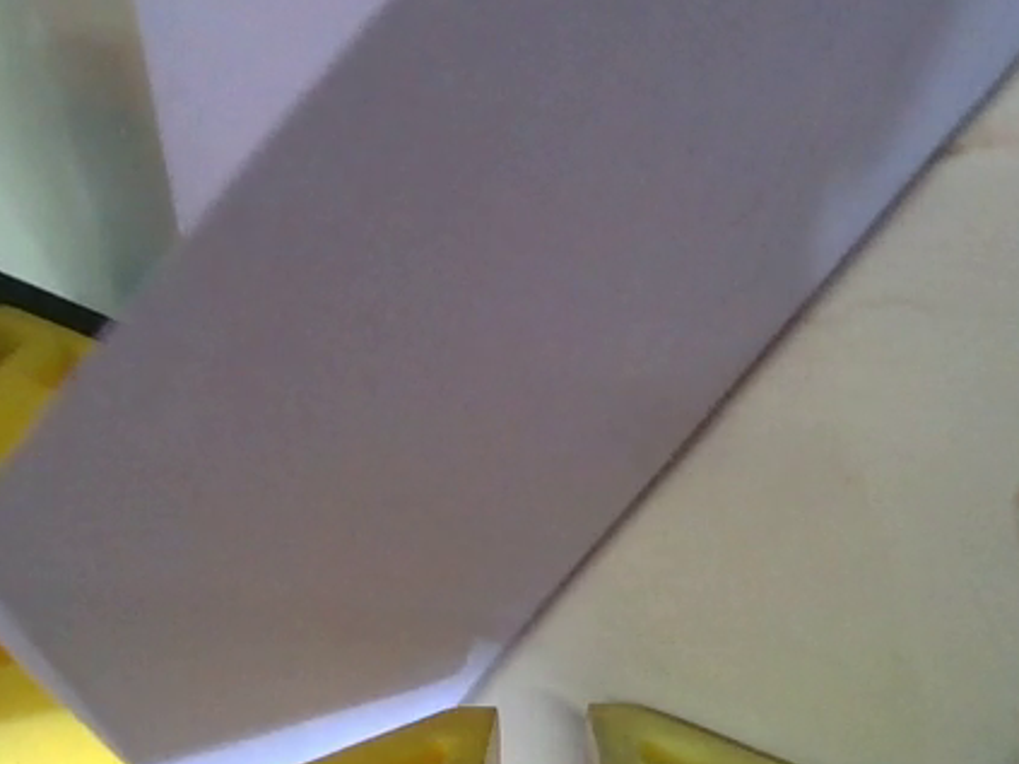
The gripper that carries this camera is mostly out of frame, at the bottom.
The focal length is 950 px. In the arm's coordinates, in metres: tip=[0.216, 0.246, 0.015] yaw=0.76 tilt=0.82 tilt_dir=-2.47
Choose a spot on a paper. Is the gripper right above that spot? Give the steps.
Paper: pixel (490, 319)
Spot straight below the gripper: (581, 728)
Offset right in the picture ≈ 0.005 m (measured parallel to the ground, though from here the point appears left of the landing spot)
Offset up in the picture ≈ 0.048 m
Picture right, in the arm's axes = (cos(yaw), sin(yaw)) = (cos(0.76), sin(0.76)) = (0.725, 0.689)
Picture up, in the arm's axes = (-sin(yaw), cos(yaw)) = (-0.689, 0.725)
Move = offset right * picture right + offset up * picture up = 0.005 * (0.725, 0.689) + 0.048 * (-0.689, 0.725) = (-0.029, 0.038) m
Target = tip + move = (0.216, 0.246) + (-0.029, 0.038) = (0.187, 0.284) m
Length of the move = sqrt((-0.029)^2 + 0.038^2) = 0.048 m
Lined up (within 0.02 m)? 0.048 >= 0.02, so no
